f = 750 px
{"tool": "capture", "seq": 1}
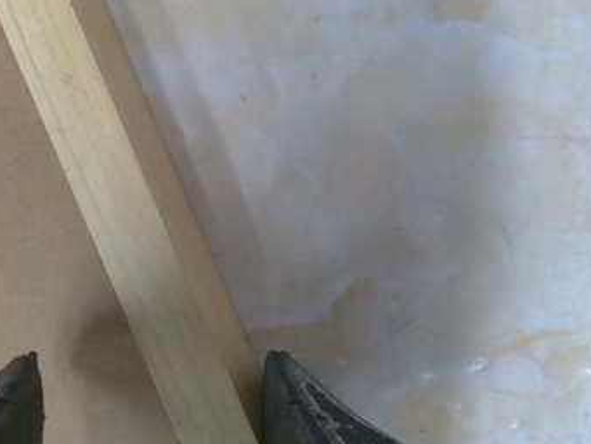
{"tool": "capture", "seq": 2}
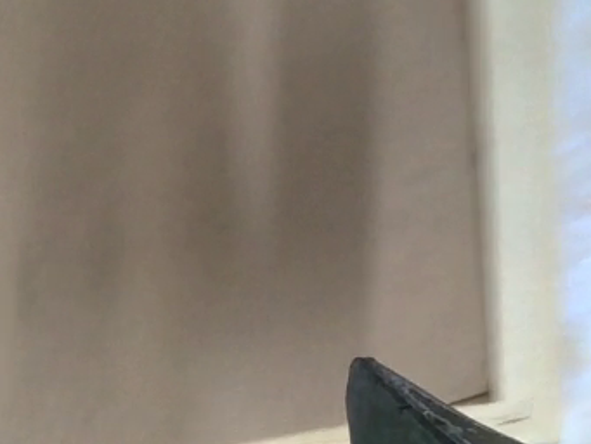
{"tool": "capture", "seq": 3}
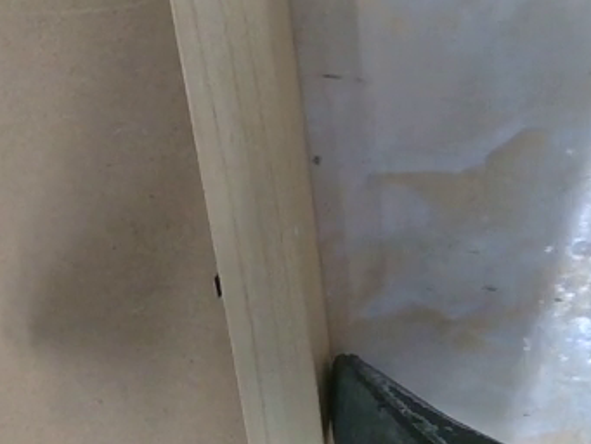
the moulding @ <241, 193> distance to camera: 0.13 meters
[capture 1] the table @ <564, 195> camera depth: 0.14 meters
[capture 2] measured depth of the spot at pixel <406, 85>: 0.19 meters
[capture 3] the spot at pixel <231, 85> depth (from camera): 0.12 meters
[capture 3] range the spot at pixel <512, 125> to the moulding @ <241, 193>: 0.05 meters
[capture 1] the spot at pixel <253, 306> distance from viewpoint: 0.15 meters
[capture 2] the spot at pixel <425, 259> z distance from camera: 0.20 meters
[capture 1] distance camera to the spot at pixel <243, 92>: 0.15 meters
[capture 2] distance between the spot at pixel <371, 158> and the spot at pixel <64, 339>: 0.10 meters
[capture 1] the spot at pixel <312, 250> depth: 0.15 meters
